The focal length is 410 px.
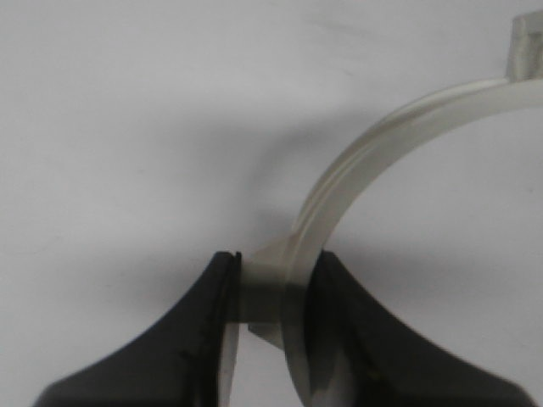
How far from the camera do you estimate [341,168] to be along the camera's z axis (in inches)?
4.97

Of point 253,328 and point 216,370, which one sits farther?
point 253,328

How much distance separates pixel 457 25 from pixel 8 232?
0.808 feet

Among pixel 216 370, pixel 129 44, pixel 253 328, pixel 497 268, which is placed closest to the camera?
pixel 216 370

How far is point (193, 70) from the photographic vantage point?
0.675 ft

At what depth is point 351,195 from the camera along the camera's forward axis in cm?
11.0

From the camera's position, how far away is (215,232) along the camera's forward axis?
0.21 meters

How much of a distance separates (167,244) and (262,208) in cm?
5.1

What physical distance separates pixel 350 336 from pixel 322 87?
155 millimetres

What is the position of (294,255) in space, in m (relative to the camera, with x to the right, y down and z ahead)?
(0.006, 0.020, 0.116)

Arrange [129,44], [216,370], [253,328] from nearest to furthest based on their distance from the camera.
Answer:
1. [216,370]
2. [253,328]
3. [129,44]

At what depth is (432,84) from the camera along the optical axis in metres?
0.22

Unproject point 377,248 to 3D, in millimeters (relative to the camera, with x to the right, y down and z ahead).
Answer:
(55, 33, 218)

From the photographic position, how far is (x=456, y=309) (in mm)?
222

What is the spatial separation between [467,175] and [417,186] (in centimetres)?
2.8

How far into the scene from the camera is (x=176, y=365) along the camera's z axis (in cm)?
6.5

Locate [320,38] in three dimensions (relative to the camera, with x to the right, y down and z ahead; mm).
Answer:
(24, -74, 210)

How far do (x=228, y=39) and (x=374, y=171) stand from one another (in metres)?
0.13

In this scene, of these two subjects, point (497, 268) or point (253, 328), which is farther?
point (497, 268)

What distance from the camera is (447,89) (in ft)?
0.41

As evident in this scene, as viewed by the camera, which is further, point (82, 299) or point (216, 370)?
point (82, 299)

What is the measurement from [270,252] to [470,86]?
2.91 inches

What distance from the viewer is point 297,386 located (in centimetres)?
12.0
